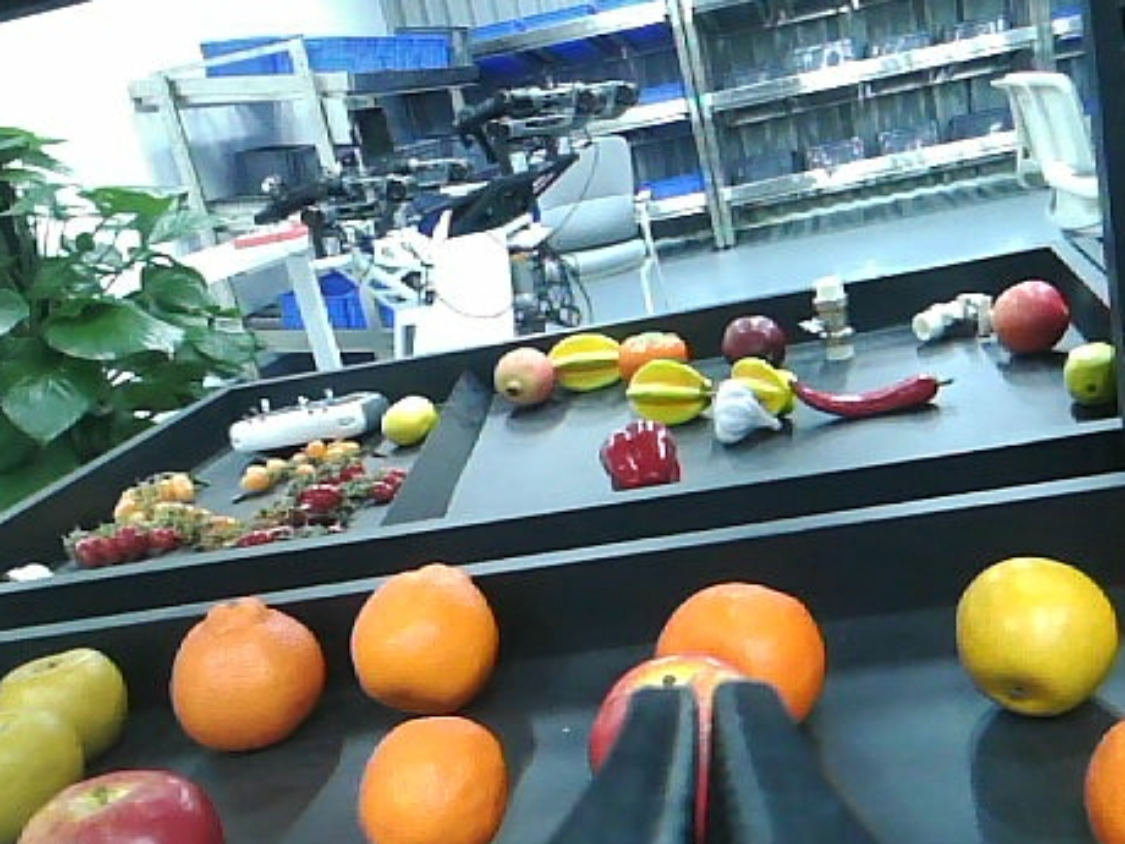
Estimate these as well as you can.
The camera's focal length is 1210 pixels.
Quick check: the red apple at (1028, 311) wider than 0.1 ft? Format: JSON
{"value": true}
